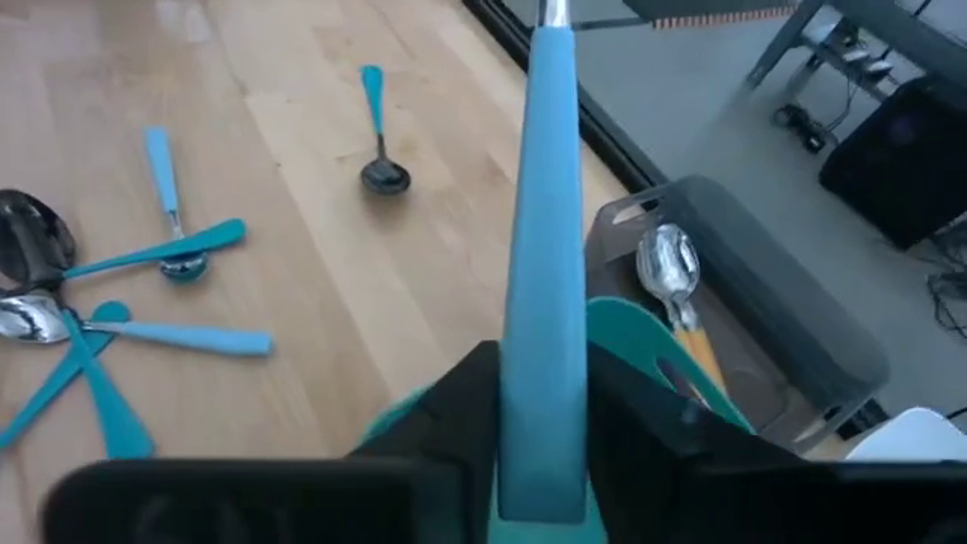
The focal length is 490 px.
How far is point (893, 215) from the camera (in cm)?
199.0
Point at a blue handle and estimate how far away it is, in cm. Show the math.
Position in the image: (233, 342)
Edges: (118, 331), (273, 345)
Span in pixels = sqrt((273 - 118)^2 + (345 - 331)^2) = 156 px
True span: about 9.3 cm
Depth = focal length * true span / span in pixels = 490 * 9.3 / 156 = 29.2 cm
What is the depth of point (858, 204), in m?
2.08
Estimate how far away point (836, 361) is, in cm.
35.6
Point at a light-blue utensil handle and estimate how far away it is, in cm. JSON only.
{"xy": [541, 463], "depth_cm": 8.0}
